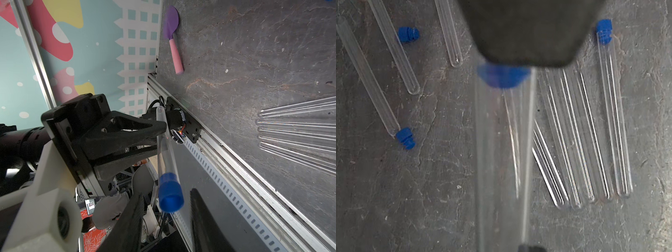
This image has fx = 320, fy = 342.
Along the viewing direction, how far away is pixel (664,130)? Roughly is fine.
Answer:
30 centimeters
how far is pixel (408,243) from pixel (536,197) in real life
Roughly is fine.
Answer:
14 centimeters
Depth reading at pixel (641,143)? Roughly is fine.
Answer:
31 centimeters
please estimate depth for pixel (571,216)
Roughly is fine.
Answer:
31 centimeters
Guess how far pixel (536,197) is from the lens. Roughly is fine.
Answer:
32 centimeters
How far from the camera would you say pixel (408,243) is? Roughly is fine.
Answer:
34 centimeters
